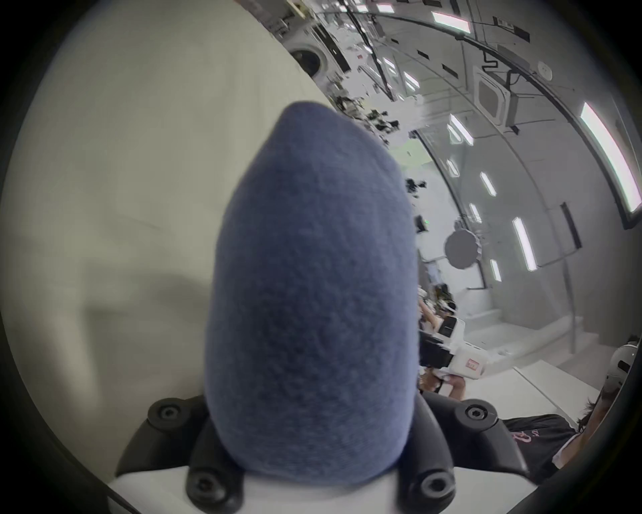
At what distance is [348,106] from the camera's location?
6235 millimetres

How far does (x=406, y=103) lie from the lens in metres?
4.858

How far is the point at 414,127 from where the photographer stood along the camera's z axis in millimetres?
5648

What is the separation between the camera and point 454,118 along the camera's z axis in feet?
12.074

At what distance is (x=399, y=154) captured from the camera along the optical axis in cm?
492.7

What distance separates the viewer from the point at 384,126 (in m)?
3.966
